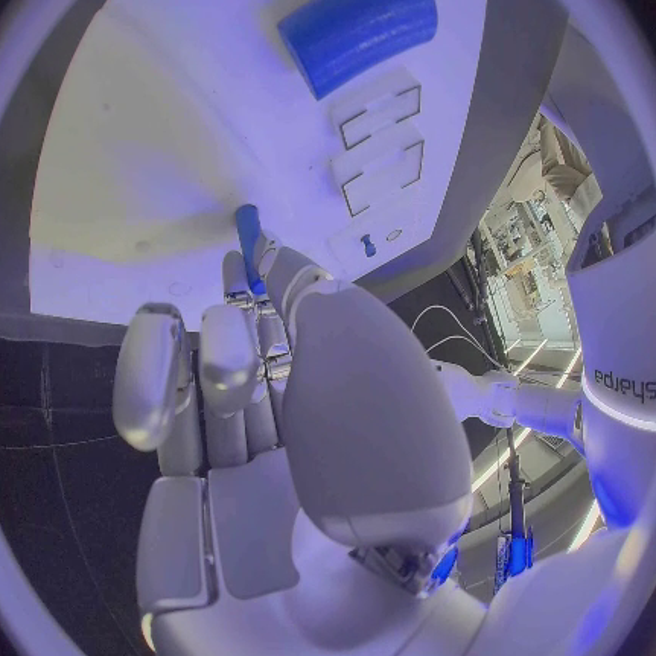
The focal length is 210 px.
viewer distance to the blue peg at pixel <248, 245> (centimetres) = 12.1
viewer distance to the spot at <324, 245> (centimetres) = 22.7
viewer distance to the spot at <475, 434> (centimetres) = 93.9
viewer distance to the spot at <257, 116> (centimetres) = 8.3
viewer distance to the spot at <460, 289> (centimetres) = 70.5
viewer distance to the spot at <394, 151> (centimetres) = 12.3
